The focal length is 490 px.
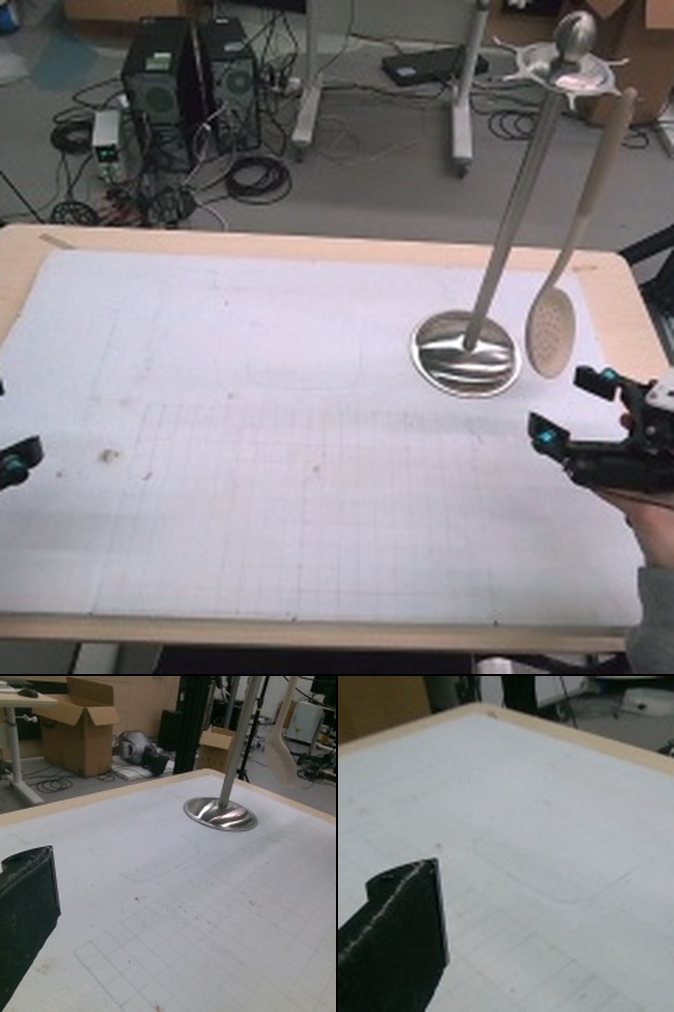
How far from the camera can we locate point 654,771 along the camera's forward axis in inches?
20.73

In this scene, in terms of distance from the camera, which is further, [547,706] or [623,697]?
[623,697]

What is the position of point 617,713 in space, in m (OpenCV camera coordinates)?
(0.603, -0.712, 2.614)

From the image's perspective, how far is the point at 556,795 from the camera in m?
0.509

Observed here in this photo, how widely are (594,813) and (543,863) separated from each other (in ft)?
0.297

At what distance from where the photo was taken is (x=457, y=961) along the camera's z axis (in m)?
0.331

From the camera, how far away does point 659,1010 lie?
267 millimetres

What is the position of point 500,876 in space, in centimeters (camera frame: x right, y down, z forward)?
(-0.3, 2.7, 40.4)

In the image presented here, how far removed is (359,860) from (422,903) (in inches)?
15.18

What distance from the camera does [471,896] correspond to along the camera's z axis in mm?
388

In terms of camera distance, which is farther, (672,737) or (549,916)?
(672,737)

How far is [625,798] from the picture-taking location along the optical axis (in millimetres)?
484

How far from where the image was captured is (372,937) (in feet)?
0.244

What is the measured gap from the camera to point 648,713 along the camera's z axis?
2.554 metres

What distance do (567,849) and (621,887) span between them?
0.072 metres

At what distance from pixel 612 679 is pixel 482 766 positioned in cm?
239.8

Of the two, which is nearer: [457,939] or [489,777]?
[457,939]

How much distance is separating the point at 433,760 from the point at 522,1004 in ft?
1.370

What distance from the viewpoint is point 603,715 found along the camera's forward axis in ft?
8.586

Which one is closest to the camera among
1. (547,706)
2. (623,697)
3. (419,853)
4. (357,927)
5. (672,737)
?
(357,927)

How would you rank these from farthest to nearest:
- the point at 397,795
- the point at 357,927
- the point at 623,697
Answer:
1. the point at 623,697
2. the point at 397,795
3. the point at 357,927

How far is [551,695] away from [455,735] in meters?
1.923

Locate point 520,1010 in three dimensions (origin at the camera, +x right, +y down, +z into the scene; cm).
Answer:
(0.9, 9.9, 28.7)
